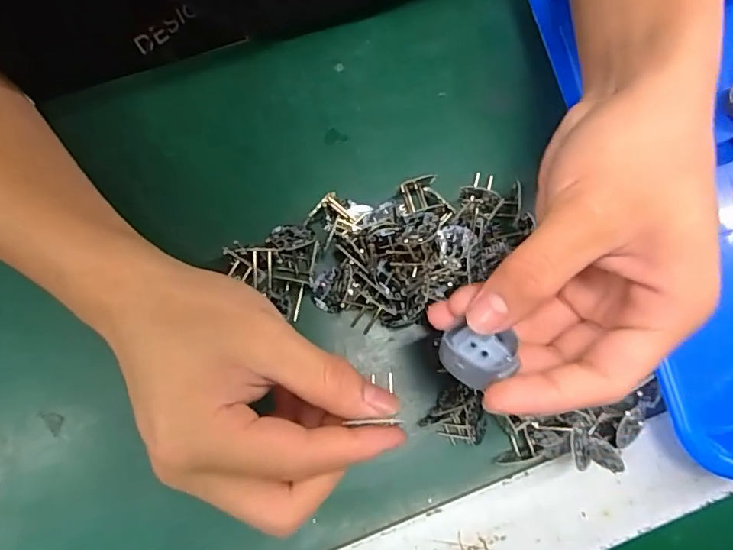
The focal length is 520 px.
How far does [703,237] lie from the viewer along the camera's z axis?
18.0 cm

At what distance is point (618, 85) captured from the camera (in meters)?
0.210

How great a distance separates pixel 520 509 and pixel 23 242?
0.895 ft

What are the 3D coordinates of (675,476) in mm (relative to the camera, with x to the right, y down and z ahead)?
(164, 107, 280)

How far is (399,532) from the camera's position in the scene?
0.268 metres

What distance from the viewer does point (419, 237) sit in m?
0.271

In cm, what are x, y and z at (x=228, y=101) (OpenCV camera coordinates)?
(-8.5, -10.6, 31.9)

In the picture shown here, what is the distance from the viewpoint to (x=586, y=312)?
217mm

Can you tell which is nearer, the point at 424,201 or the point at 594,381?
the point at 594,381

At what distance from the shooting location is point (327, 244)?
300 mm

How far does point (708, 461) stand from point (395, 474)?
0.153 meters

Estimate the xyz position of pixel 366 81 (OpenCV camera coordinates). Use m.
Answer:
(0.000, -0.121, 0.326)

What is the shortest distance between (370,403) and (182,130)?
20.6cm

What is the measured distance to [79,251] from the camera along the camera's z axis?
21.3 centimetres

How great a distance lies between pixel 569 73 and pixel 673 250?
0.163 metres

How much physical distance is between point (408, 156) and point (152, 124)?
0.153 metres

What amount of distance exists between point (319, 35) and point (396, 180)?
0.109m

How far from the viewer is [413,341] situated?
0.960ft

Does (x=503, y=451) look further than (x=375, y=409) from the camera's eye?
Yes

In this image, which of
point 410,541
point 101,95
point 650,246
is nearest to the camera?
point 650,246

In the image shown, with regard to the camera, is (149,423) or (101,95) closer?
(149,423)

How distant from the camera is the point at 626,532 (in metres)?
0.273

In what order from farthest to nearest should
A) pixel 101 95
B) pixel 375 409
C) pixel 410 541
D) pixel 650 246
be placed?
pixel 101 95, pixel 410 541, pixel 375 409, pixel 650 246
